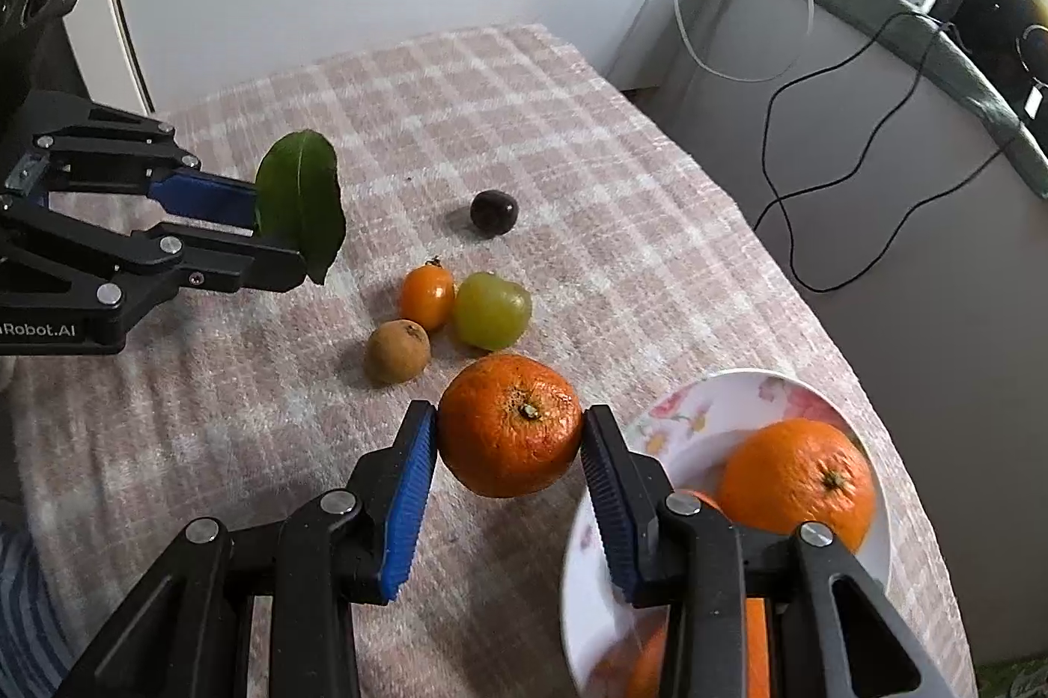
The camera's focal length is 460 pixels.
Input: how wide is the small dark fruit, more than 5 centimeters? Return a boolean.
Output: false
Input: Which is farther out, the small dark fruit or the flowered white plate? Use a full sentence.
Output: Between the small dark fruit and the flowered white plate, the object deeper in the scene is the small dark fruit.
